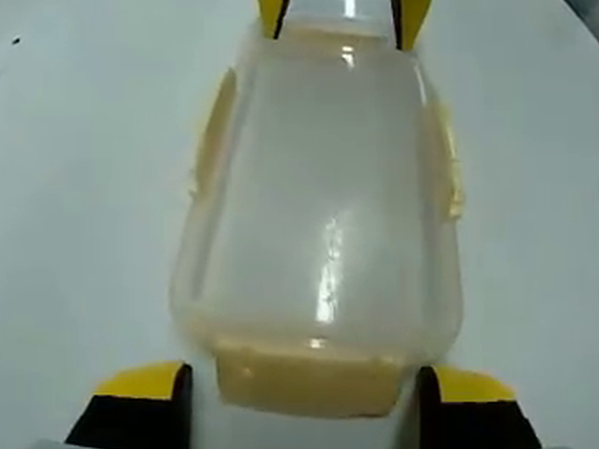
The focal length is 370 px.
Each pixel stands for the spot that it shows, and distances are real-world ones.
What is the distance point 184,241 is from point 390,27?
198mm

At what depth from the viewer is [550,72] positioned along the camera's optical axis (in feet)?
0.704

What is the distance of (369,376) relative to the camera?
0.113 m

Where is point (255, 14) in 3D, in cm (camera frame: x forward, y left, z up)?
(23.7, 3.3, 15.2)

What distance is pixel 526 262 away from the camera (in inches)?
5.72

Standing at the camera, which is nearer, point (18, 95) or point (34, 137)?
point (34, 137)

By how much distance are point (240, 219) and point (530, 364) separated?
0.138 m

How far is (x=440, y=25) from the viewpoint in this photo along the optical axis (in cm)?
23.6

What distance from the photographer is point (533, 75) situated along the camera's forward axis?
21.0 cm

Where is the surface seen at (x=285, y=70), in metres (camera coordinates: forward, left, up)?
(0.199, 0.008, 0.088)

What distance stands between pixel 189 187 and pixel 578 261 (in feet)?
0.632

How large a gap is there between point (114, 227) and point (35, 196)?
0.202ft

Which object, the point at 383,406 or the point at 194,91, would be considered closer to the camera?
the point at 383,406

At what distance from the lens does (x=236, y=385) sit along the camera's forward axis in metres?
0.117

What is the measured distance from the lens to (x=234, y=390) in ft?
0.384

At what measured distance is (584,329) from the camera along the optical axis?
0.420 ft

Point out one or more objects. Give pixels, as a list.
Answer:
- clear plastic food container [322,212]

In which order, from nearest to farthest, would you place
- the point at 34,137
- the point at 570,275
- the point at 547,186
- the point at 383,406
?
1. the point at 383,406
2. the point at 570,275
3. the point at 547,186
4. the point at 34,137
